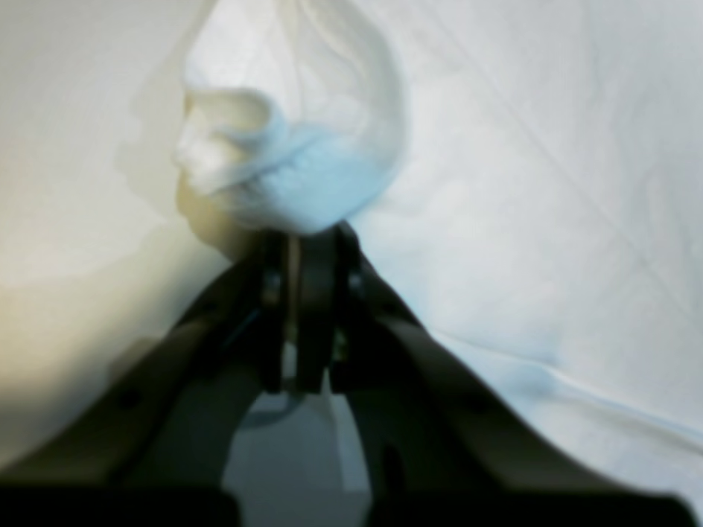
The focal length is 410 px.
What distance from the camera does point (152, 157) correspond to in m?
0.111

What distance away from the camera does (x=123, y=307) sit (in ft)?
0.360

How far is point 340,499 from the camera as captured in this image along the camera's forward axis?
139 millimetres

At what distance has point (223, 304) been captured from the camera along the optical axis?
85 mm

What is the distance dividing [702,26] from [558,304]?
154 mm

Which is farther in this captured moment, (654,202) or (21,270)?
(654,202)

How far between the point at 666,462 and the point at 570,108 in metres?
0.177

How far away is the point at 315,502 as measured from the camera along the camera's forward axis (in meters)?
0.136

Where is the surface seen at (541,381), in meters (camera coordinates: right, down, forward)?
(0.078, 0.049, 0.175)

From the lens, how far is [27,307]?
0.100m

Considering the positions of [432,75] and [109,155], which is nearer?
[109,155]

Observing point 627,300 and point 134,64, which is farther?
point 627,300

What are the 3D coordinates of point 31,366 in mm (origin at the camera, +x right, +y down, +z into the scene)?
(-87, 28, 101)

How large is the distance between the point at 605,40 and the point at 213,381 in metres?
0.206

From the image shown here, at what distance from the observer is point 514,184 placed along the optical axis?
0.541 feet

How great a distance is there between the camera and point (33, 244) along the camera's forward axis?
100 mm

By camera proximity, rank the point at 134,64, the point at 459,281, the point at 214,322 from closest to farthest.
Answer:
the point at 214,322, the point at 134,64, the point at 459,281

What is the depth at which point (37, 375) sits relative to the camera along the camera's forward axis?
0.102m

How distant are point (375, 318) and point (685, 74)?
0.215 metres

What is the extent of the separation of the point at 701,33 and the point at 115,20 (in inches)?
9.97

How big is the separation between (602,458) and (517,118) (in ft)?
0.510

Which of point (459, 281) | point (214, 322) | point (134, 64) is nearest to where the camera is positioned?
point (214, 322)

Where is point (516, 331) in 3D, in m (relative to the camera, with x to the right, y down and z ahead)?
(0.065, 0.027, 0.168)
